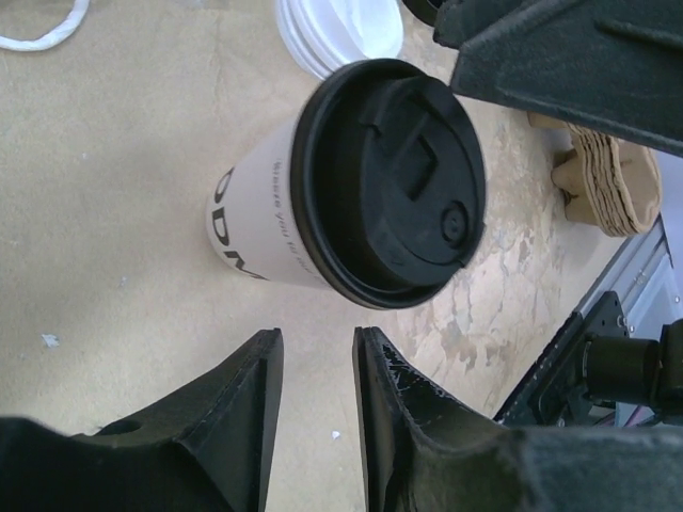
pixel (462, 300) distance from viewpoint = 36.2 centimetres
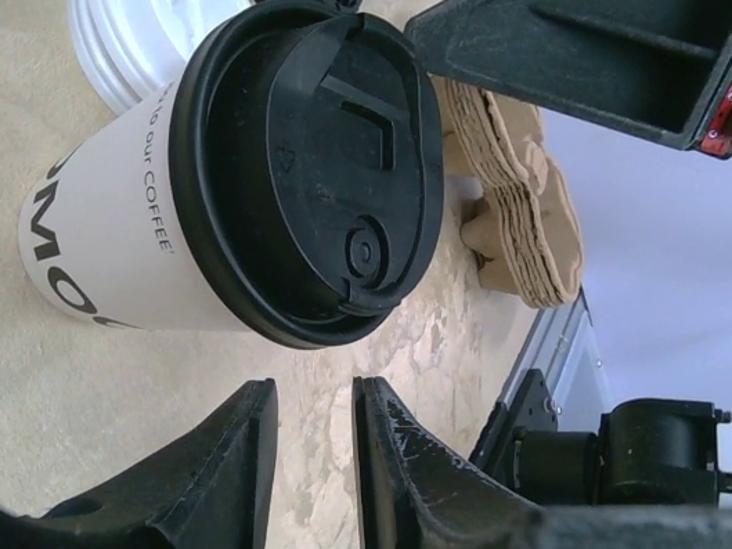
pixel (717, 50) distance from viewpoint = 15.5 centimetres
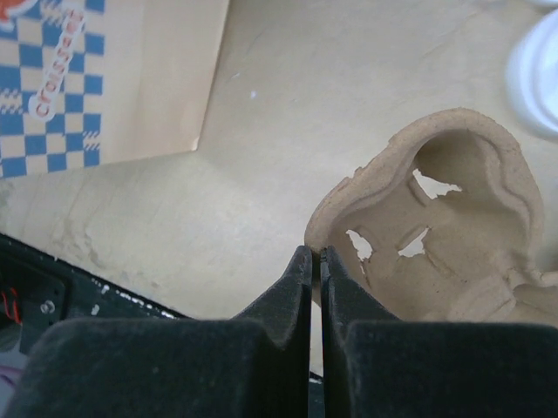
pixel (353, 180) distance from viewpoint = 13.8 centimetres
